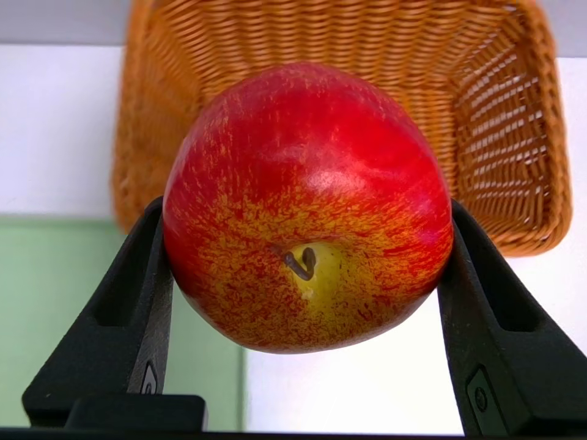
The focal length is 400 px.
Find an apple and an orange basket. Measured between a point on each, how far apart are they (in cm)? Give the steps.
Apple: pixel (306, 214), depth: about 7.9 cm
Orange basket: pixel (455, 54), depth: about 31.3 cm
Gap across the image: about 19.5 cm
Depth gap = 31.3 - 7.9 = 23.4 cm
Total distance = sqrt(gap across the image^2 + depth gap^2) = sqrt(19.5^2 + 23.4^2) = 30.5 cm
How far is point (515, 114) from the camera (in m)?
0.28
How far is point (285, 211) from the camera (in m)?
0.08
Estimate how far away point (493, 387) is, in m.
0.07
